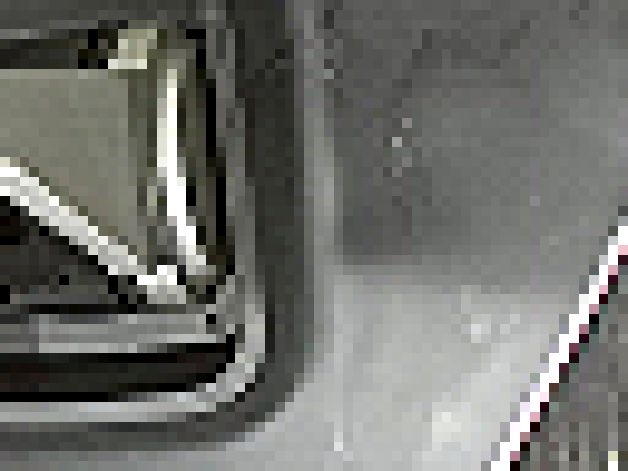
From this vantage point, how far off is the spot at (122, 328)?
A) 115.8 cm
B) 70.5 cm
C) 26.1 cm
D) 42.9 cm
D
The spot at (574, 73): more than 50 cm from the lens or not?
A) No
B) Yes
A
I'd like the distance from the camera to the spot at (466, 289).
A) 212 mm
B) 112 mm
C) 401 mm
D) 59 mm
C
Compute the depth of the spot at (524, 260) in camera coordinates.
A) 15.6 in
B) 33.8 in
A
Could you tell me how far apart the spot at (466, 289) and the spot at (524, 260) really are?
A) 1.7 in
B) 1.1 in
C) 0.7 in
B
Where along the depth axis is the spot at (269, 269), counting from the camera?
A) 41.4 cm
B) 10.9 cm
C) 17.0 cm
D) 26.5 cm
A
